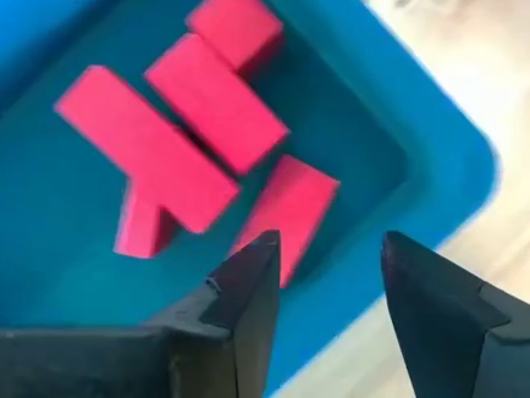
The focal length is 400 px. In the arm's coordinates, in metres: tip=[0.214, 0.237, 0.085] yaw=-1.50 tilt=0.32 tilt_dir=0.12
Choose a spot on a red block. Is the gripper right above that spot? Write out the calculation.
Red block: pixel (297, 195)
Where the gripper would land: (326, 217)
Offset right in the image ≈ -0.013 m
Offset up in the image ≈ 0.010 m
Image right, in the arm's axes = (cos(yaw), sin(yaw)) = (cos(-1.50), sin(-1.50)) = (0.071, -0.997)
Image up, in the arm's axes = (-sin(yaw), cos(yaw)) = (0.997, 0.071)
Move = offset right · image right + offset up · image up = -0.013 · (0.071, -0.997) + 0.010 · (0.997, 0.071) = (0.009, 0.014) m
Target = tip + move = (0.214, 0.237) + (0.009, 0.014) = (0.223, 0.251) m
Length of the move = √(0.009² + 0.014²) = 0.017 m
Lined up (within 0.02 m)? 0.017 < 0.02, so yes
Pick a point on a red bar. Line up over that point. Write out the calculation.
Red bar: pixel (148, 226)
Where the gripper would land: (326, 217)
Offset right in the image ≈ -0.078 m
Offset up in the image ≈ -0.002 m
Image right, in the arm's axes = (cos(yaw), sin(yaw)) = (cos(-1.50), sin(-1.50)) = (0.071, -0.997)
Image up, in the arm's axes = (-sin(yaw), cos(yaw)) = (0.997, 0.071)
Move = offset right · image right + offset up · image up = -0.078 · (0.071, -0.997) + (-0.002) · (0.997, 0.071) = (-0.008, 0.078) m
Target = tip + move = (0.214, 0.237) + (-0.008, 0.078) = (0.206, 0.315) m
Length of the move = √((-0.008)² + 0.078²) = 0.078 m
Lined up before the move (within 0.02 m)? 0.078 ≥ 0.02, so no
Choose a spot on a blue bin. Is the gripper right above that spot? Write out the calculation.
Blue bin: pixel (34, 18)
Where the gripper would land: (326, 217)
Offset right in the image ≈ -0.128 m
Offset up in the image ≈ 0.088 m
Image right, in the arm's axes = (cos(yaw), sin(yaw)) = (cos(-1.50), sin(-1.50)) = (0.071, -0.997)
Image up, in the arm's axes = (-sin(yaw), cos(yaw)) = (0.997, 0.071)
Move = offset right · image right + offset up · image up = -0.128 · (0.071, -0.997) + 0.088 · (0.997, 0.071) = (0.079, 0.134) m
Target = tip + move = (0.214, 0.237) + (0.079, 0.134) = (0.293, 0.371) m
Length of the move = √(0.079² + 0.134²) = 0.156 m
Lined up (within 0.02 m)? 0.156 ≥ 0.02, so no
